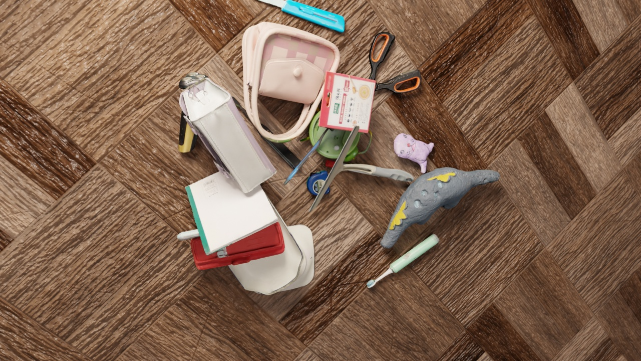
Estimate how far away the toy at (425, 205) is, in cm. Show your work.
Edge pixels: (380, 244), (496, 171)
True size parallel to the image plane ≈ 34.0 cm
Size in pixels = √((496 - 380)² + (244 - 171)²) = 137 px
Focal length ≈ 460 px
Depth = focal length × true size / size in pixels = 460 × 34.0 / 137 = 114.2 cm
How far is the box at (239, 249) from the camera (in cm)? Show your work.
Edge pixels: (192, 255), (283, 238)
True size parallel to the image plane ≈ 19.2 cm
Size in pixels = √((283 - 192)² + (255 - 238)²) = 93 px
Depth = focal length × true size / size in pixels = 460 × 19.2 / 93 = 95.0 cm
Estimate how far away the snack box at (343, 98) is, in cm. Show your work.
Edge pixels: (351, 75), (342, 130)
True size parallel to the image plane ≈ 11.6 cm
Size in pixels = √((351 - 342)² + (130 - 75)²) = 56 px
Depth = focal length × true size / size in pixels = 460 × 11.6 / 56 = 95.3 cm
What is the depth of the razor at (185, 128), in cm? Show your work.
Edge pixels: (194, 72), (181, 153)
True size parallel to the image plane ≈ 17.0 cm
Size in pixels = √((194 - 181)² + (153 - 72)²) = 82 px
Depth = focal length × true size / size in pixels = 460 × 17.0 / 82 = 95.4 cm
